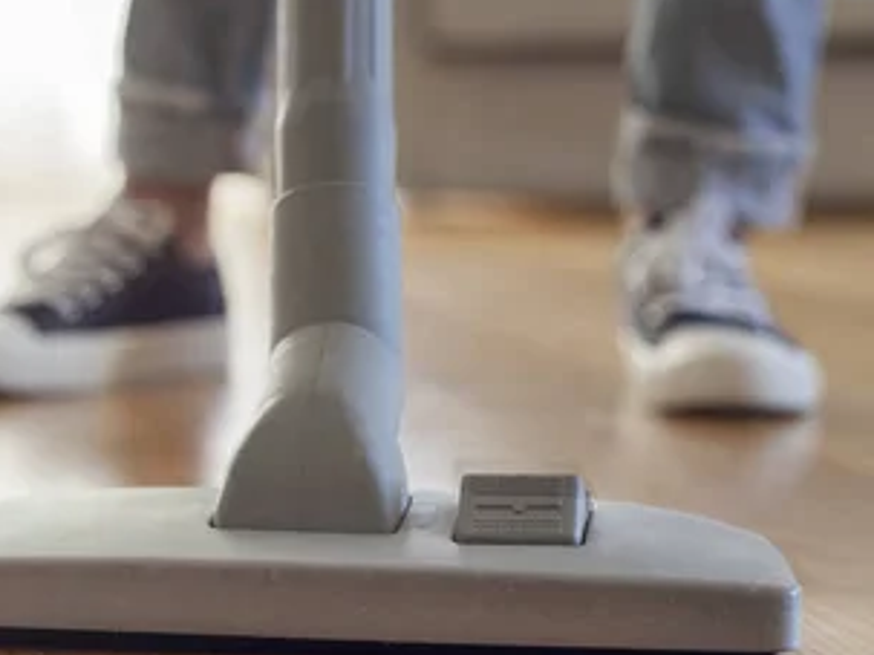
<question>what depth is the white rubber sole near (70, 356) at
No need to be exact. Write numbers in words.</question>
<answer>Two hundred seventy-three centimetres.</answer>
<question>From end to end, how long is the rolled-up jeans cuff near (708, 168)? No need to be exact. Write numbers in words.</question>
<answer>Thirteen centimetres.</answer>
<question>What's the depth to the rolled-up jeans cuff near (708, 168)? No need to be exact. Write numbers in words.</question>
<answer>Two hundred seventy-one centimetres.</answer>
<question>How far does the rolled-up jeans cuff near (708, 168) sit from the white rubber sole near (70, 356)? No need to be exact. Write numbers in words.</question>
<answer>Forty-five centimetres.</answer>
